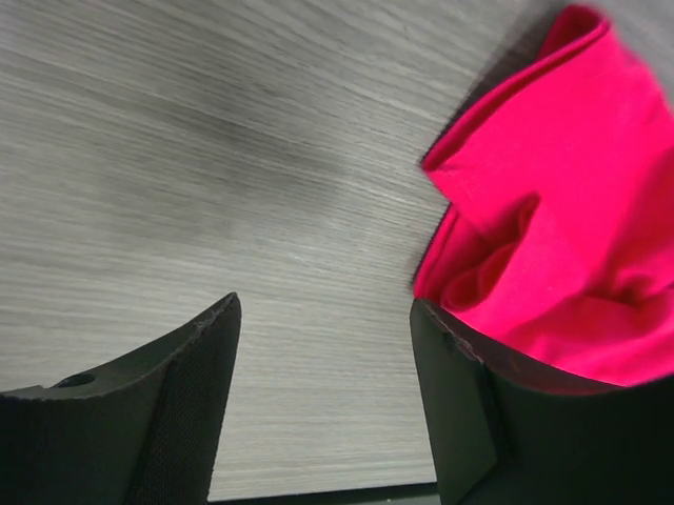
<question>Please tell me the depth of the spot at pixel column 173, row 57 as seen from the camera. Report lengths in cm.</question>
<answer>13.2 centimetres.</answer>
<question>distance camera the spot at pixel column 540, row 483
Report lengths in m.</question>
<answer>The spot at pixel column 540, row 483 sits about 0.065 metres away.</answer>
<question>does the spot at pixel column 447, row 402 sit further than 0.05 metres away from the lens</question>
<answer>yes</answer>
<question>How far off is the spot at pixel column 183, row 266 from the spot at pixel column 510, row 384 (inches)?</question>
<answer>Just about 5.4 inches.</answer>
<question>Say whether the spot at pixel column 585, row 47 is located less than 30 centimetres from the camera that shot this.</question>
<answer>yes</answer>
